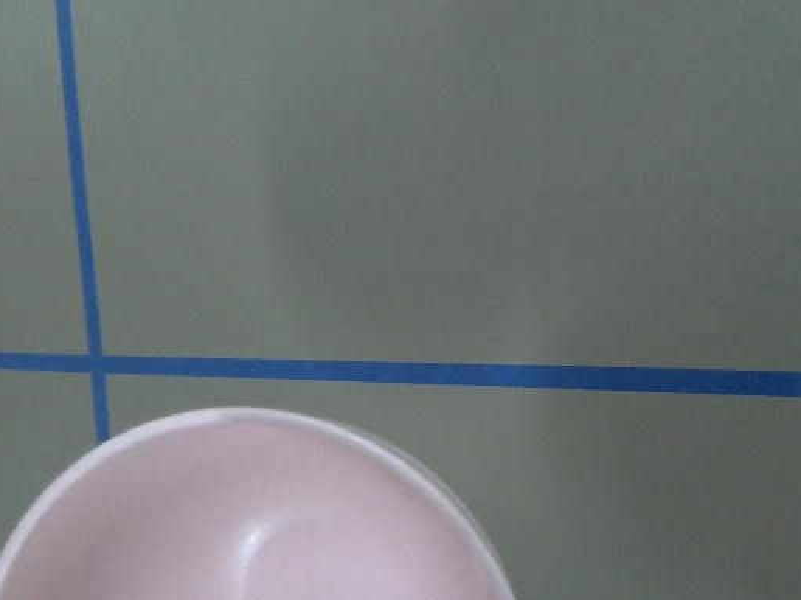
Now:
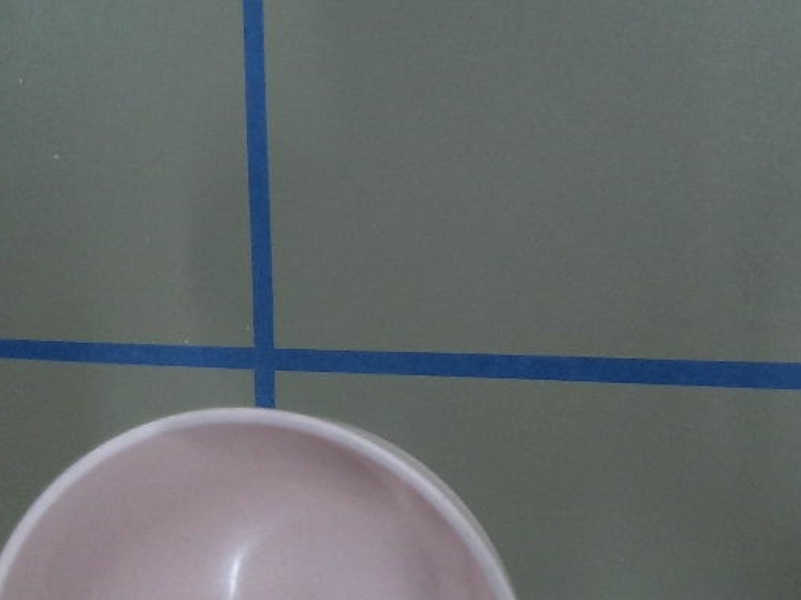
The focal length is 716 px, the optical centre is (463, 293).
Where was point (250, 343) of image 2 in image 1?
[85, 351]
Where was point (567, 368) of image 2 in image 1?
[309, 369]
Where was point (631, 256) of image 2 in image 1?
[350, 275]
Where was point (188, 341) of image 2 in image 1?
[42, 349]
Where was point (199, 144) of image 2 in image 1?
[39, 188]
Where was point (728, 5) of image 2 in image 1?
[410, 61]
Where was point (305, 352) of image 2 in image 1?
[123, 357]
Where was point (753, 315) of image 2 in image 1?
[441, 323]
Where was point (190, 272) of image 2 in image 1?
[39, 292]
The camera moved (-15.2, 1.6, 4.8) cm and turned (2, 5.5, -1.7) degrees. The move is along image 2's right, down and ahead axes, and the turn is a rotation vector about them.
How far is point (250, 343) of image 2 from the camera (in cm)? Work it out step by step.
Same point in image 1: (85, 351)
Lens distortion: small
Corrected for the turn = (85, 351) rotated by (-2, -5.5, 1.7) degrees = (-11, 367)
Shift in x = -11 - 250 = -261 px
Pixels from centre = -11 - 463 = -474 px
Depth = (focal length * move right - pixels from centre * move ahead) / shift = (716 * (-15.2) - (-474) * 4.8) / (-261) = (-10883.2 - (-2275.2)) / (-261) = -8608 / (-261) = 33.0 cm
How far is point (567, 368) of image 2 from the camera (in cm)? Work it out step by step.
Same point in image 1: (309, 369)
Lens distortion: small
Corrected for the turn = (309, 369) rotated by (-2, -5.5, 1.7) degrees = (232, 391)
Shift in x = 232 - 567 = -335 px
Pixels from centre = 232 - 463 = -231 px
Depth = (focal length * move right - pixels from centre * move ahead) / shift = (716 * (-15.2) - (-231) * 4.8) / (-335) = (-10883.2 - (-1108.8)) / (-335) = -9774.4 / (-335) = 29.2 cm
